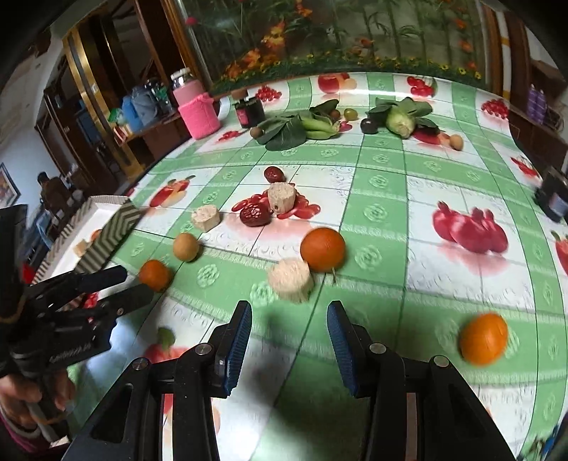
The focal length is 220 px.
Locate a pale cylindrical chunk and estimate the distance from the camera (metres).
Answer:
(290,279), 0.139 metres

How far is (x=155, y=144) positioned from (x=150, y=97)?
1.276 ft

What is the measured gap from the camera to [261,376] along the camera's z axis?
0.120m

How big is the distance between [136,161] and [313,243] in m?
2.246

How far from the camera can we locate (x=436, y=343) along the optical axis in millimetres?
106

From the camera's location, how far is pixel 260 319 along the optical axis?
146mm

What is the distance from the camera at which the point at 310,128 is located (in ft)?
0.924

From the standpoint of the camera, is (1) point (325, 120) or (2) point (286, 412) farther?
(1) point (325, 120)

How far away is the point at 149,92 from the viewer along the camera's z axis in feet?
3.303

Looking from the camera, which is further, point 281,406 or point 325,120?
point 325,120

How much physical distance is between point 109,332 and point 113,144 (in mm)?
2402

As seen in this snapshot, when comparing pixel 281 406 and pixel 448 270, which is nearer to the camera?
pixel 281 406

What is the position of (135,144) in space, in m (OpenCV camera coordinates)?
(-1.416, -1.015, 1.516)

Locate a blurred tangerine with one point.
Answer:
(484, 339)

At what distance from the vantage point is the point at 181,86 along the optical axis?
0.343 m

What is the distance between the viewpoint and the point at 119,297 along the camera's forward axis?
0.129 metres

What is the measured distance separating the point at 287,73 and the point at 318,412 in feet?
4.489

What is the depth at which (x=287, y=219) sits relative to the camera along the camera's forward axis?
0.657 ft

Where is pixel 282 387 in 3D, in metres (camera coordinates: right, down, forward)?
(-0.002, 0.081, 0.113)
